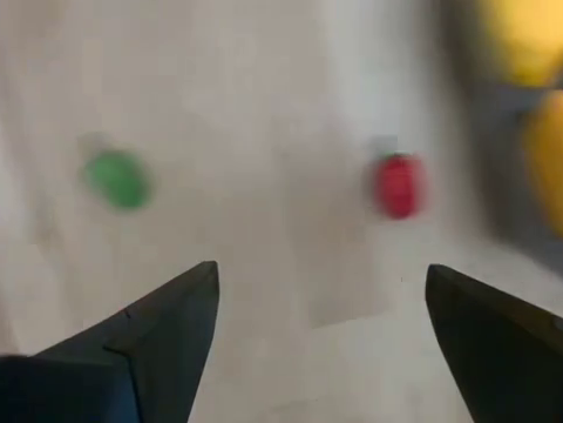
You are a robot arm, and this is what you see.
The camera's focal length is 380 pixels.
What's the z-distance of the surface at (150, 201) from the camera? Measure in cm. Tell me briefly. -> I'd say 22.8 centimeters.
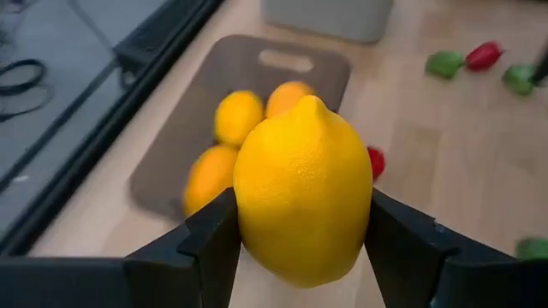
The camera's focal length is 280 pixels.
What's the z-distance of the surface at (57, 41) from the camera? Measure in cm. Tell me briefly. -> I'd say 170.2 centimeters.
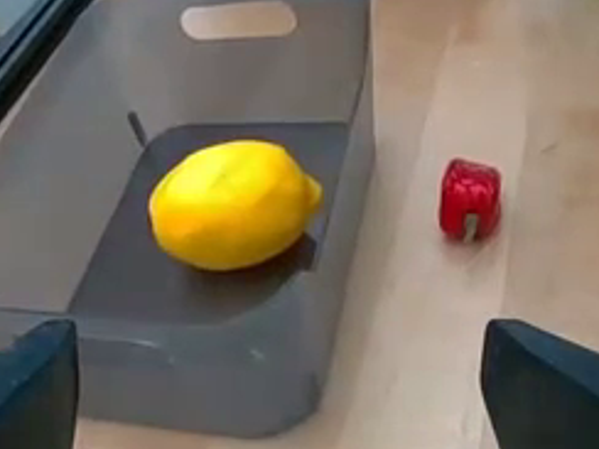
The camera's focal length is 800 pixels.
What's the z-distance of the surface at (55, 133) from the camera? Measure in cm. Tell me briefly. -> I'd say 35.6 centimeters.
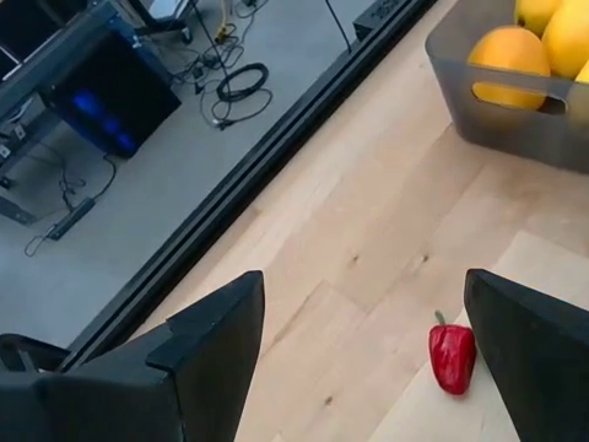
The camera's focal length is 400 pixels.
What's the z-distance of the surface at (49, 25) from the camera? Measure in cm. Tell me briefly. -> I'd say 198.1 centimeters.
